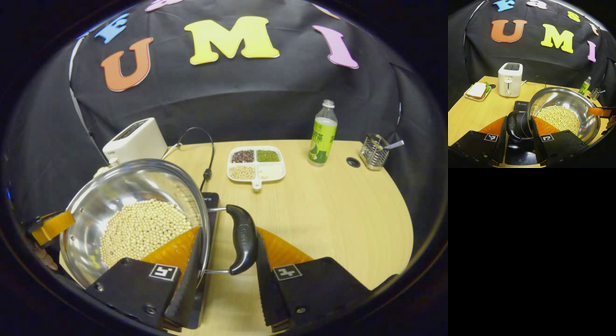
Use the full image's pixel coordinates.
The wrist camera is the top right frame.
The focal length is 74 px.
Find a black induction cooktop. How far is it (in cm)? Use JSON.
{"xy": [520, 105], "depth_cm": 30.5}
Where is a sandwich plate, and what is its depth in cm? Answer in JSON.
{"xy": [477, 91], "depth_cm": 34.5}
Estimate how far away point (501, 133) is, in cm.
7.5
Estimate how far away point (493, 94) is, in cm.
40.3
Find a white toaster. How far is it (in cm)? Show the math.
Pixel: (509, 79)
Edge pixels: (498, 78), (521, 80)
Size in the image = sqrt((521 - 498)^2 + (80 - 78)^2) = 23 px
Physical size ≈ 11.1 cm
Depth = focal length * physical size / size in the image = 74 * 11.1 / 23 = 35.7 cm
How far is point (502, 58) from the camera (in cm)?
58.2
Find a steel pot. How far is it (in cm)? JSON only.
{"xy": [570, 98], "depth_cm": 23.5}
